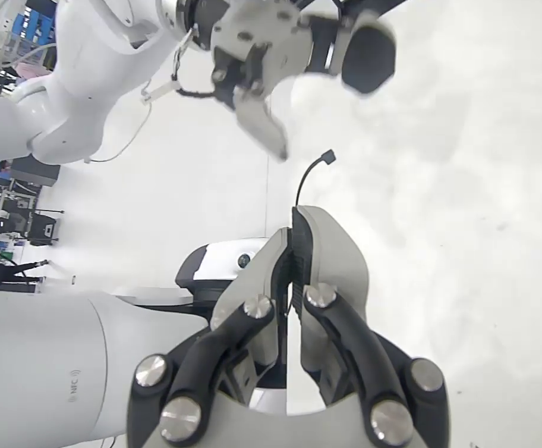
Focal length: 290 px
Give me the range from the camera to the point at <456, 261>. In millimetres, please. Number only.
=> 250
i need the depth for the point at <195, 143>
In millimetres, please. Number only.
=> 2039
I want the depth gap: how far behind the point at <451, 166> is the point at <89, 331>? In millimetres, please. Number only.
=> 114
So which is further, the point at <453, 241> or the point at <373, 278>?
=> point at <373, 278>
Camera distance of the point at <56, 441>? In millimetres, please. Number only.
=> 341
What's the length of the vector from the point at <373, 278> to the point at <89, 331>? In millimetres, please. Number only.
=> 377
